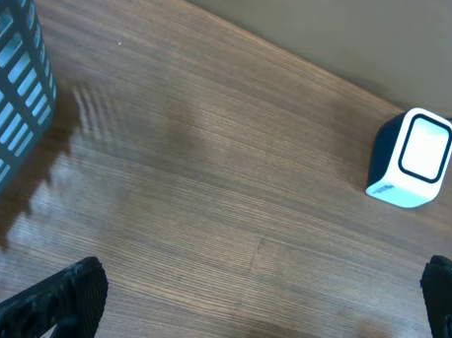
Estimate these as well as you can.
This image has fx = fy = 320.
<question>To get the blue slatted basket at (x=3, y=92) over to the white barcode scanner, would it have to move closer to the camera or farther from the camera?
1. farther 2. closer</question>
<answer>1</answer>
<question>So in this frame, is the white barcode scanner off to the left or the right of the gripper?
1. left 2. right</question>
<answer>2</answer>
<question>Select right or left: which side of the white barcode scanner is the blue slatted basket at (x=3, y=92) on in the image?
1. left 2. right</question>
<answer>1</answer>
